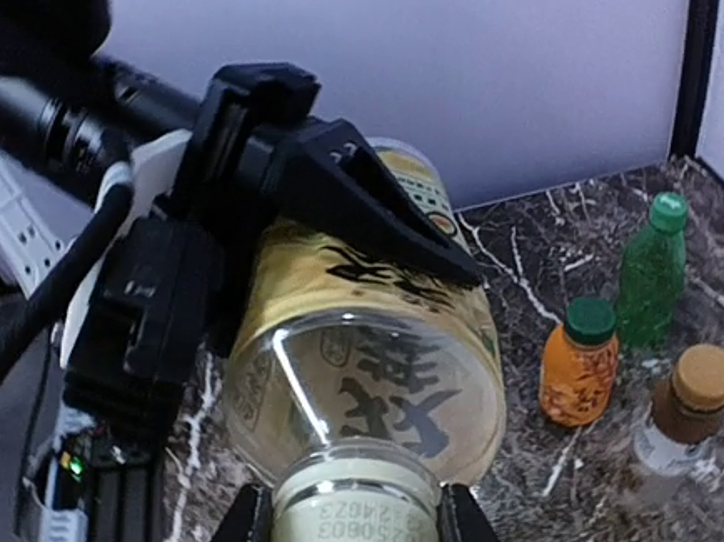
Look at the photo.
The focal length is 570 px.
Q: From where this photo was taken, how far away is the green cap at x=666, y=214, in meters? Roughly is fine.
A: 0.41
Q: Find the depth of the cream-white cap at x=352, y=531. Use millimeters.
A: 80
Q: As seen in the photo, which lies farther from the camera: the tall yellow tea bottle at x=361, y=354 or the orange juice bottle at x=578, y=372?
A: orange juice bottle
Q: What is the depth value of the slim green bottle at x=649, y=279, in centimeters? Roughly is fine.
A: 45
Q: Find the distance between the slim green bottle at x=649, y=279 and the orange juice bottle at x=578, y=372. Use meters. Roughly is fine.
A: 0.11
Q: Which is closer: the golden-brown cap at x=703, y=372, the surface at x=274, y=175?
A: surface at x=274, y=175
